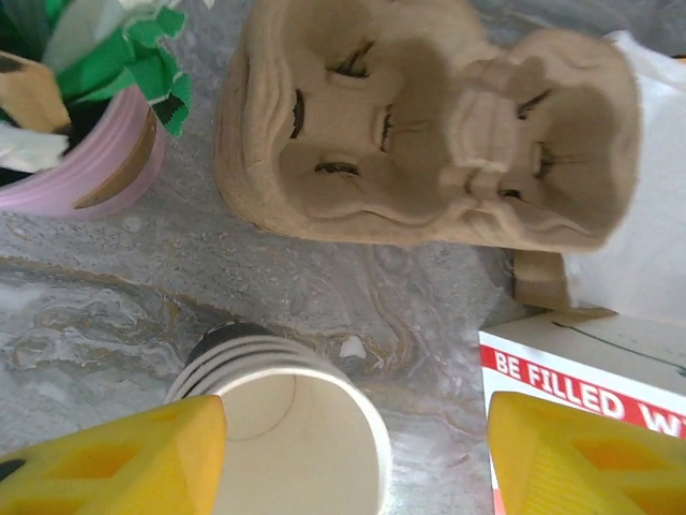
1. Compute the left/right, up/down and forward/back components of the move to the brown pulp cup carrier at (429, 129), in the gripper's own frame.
It's 1.3 in to the right, 1.7 in up and 5.1 in forward.
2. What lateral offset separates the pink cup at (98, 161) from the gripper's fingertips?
Best guess: 3.5 in to the left.
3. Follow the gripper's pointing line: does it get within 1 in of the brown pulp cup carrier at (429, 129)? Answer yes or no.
no
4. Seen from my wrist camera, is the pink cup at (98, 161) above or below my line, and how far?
Estimate: 1.6 in up.
